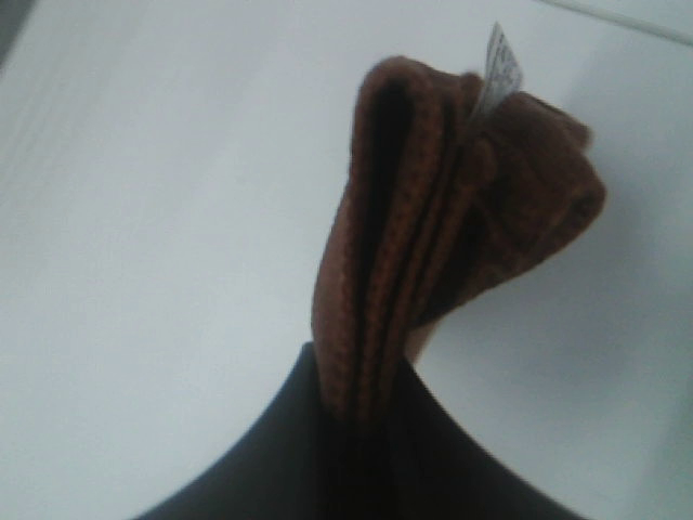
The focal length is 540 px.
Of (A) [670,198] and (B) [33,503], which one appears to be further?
(B) [33,503]

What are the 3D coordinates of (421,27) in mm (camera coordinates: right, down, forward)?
(50, -142, 361)

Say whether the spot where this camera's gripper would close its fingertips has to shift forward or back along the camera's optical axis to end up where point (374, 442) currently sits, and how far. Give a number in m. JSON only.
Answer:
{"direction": "back", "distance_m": 0.024}

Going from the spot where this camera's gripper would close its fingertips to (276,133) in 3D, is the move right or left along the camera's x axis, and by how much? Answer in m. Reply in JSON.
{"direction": "left", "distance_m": 0.048}

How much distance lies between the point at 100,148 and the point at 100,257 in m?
0.079

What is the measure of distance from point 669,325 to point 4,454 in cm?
45.0

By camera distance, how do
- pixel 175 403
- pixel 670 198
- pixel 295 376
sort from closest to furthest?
1. pixel 295 376
2. pixel 670 198
3. pixel 175 403

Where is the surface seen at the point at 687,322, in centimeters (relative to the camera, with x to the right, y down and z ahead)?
(19.1, 4.5, 30.7)

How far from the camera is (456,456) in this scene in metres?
0.075

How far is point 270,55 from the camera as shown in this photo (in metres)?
0.381

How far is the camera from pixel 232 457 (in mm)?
74

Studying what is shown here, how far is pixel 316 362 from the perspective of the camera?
103mm

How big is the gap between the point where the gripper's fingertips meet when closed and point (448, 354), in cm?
22.5

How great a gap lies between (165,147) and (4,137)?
13.5 cm

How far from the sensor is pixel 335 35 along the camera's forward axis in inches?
14.72

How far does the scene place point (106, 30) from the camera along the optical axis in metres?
0.406

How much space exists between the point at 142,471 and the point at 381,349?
0.324 metres

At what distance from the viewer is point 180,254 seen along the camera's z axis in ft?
1.236

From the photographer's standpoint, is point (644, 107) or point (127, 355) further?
point (127, 355)

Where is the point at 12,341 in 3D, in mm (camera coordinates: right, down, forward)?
(-244, 73, 399)

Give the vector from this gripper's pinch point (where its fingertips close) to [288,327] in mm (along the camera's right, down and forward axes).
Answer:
(-38, 25, 235)

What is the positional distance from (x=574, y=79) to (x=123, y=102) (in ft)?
1.007

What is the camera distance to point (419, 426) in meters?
0.083

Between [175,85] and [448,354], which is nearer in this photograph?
[448,354]

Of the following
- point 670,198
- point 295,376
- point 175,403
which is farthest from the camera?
point 175,403

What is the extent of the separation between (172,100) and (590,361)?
12.74 inches

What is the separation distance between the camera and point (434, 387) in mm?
333
